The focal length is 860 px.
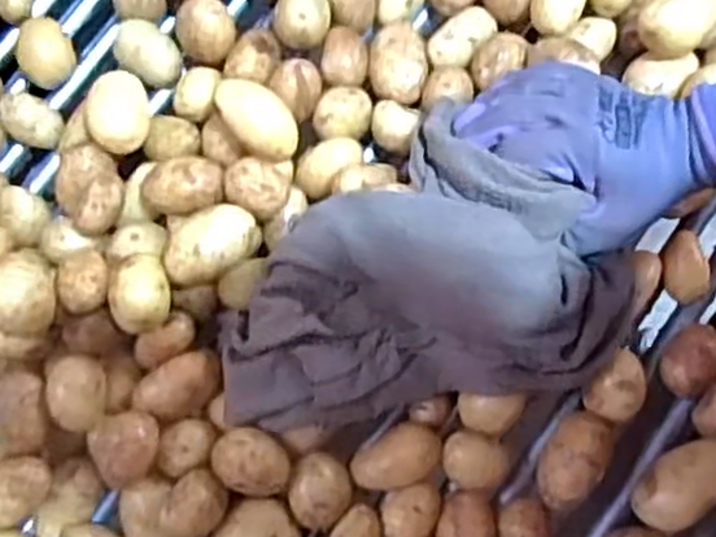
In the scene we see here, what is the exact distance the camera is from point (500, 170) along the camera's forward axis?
46.5 cm

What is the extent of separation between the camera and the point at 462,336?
0.474m

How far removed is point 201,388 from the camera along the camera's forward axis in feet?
1.671

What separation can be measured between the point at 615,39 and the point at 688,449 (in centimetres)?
25.4

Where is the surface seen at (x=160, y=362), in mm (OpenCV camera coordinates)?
(-118, 56, 516)

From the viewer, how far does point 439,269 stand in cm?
46.8

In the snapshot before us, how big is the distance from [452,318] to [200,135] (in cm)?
20.2

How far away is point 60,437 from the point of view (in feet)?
1.670

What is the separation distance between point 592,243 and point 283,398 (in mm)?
195

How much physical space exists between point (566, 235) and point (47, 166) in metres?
0.337

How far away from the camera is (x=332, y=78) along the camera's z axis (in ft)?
1.800

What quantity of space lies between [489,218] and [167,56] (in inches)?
9.61

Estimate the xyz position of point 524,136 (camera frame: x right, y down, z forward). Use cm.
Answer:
(9.1, -7.2, 47.0)

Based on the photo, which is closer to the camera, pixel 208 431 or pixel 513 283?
pixel 513 283

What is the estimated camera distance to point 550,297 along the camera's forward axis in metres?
0.462

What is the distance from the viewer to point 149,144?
1.774ft

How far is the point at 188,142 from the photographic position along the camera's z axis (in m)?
0.542

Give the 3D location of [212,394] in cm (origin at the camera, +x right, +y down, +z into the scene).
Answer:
(-8.7, 7.5, 51.4)

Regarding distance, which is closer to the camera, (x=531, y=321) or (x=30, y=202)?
(x=531, y=321)

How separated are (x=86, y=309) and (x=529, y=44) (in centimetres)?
31.1
